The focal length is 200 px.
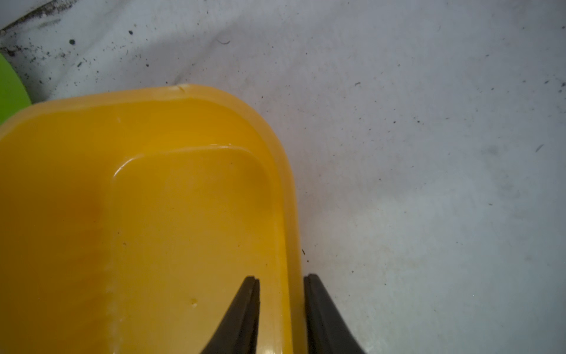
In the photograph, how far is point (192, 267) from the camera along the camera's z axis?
0.148m

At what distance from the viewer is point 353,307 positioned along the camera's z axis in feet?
0.457

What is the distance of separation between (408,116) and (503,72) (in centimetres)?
6.7

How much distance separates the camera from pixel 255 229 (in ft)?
0.482

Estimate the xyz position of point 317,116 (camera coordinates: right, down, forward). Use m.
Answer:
(0.028, -0.039, 0.148)

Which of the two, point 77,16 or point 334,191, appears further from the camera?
point 77,16

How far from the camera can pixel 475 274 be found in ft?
0.430

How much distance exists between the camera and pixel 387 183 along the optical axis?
0.140 m

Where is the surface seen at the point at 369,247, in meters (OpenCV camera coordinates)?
(0.064, 0.049, 0.140)

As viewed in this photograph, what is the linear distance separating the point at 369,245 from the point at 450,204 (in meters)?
0.060

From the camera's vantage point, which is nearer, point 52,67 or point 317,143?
point 317,143

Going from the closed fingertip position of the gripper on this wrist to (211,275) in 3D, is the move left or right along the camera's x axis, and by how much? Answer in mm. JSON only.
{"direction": "left", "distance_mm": 51}

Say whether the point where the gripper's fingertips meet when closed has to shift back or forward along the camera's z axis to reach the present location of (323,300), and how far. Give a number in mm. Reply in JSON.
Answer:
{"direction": "back", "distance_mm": 20}

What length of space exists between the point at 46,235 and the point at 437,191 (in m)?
0.255

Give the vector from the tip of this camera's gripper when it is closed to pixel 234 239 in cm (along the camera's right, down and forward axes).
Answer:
(-3.4, -0.5, 5.2)

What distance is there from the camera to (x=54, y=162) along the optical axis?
11.9cm

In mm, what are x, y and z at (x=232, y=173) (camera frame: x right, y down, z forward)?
(-35, 0, 150)

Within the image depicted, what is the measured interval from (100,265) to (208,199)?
9.1cm

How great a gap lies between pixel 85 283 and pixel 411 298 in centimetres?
22.6

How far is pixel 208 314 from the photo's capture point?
0.146 metres

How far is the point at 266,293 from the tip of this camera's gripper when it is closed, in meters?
0.058

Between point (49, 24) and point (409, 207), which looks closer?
point (409, 207)

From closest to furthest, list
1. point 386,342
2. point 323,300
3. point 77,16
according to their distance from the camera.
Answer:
point 323,300, point 386,342, point 77,16

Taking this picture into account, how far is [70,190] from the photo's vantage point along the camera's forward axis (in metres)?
0.133

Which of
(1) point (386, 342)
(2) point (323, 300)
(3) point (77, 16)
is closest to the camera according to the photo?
(2) point (323, 300)

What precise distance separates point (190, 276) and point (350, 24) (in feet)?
0.699

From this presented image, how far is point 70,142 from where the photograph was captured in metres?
0.117
